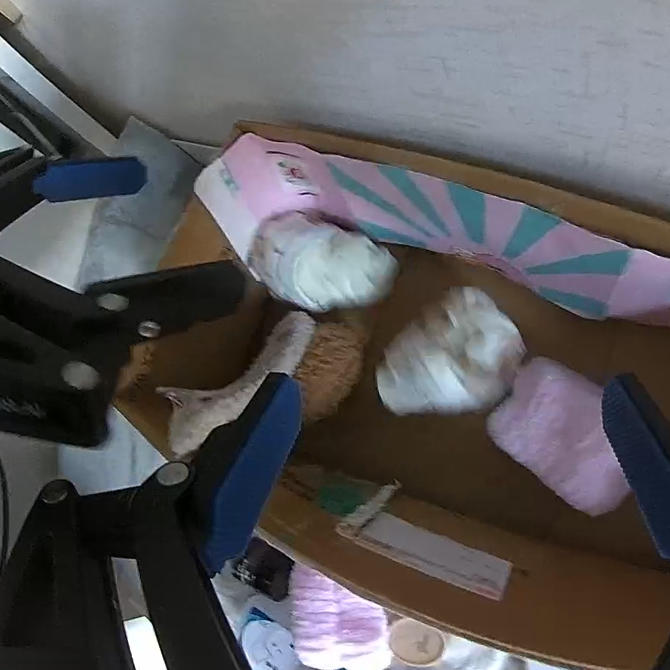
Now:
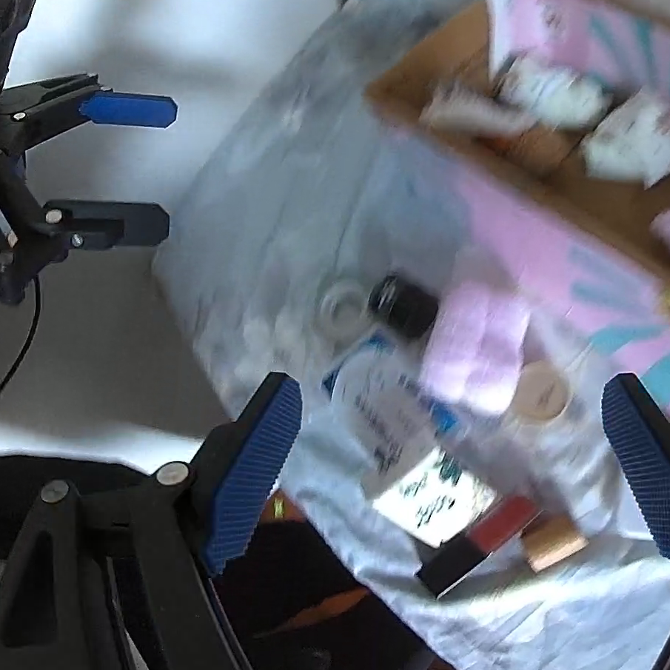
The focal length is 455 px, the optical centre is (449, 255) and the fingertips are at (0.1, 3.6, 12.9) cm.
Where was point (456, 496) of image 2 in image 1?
out of view
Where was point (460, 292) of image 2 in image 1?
[300, 578]
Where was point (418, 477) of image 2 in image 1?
out of view
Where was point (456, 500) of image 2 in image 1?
out of view
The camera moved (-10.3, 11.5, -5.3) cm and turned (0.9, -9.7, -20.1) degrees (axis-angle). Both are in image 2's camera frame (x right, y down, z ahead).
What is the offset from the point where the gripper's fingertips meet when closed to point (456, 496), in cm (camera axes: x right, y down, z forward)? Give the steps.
In image 1: out of view, so can't triangulate
Depth by eye ≈ 20.0 cm
Right of the camera ≈ 0.4 cm
Down from the camera ≈ 11.8 cm
From the fingertips = (right, down, depth) - fingertips = (0.4, 11.8, 20.0) - (0.1, 3.6, 12.9) = (0.3, 8.2, 7.1) cm
Between the fingers? no
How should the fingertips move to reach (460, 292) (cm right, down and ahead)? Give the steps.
In image 1: (300, 578)
Lens distortion: too large to triangulate
Depth by eye ≈ 24.3 cm
Right of the camera = (x - centre x) × depth / focal length = (460 - 449) × 24.3 / 455 = 0.6 cm
Down from the camera = (y - centre y) × depth / focal length = (292 - 255) × 24.3 / 455 = 2.0 cm
From the fingertips = (right, down, depth) - fingertips = (0.6, 2.0, 24.3) - (0.1, 3.6, 12.9) = (0.5, -1.6, 11.4) cm
Between the fingers? no
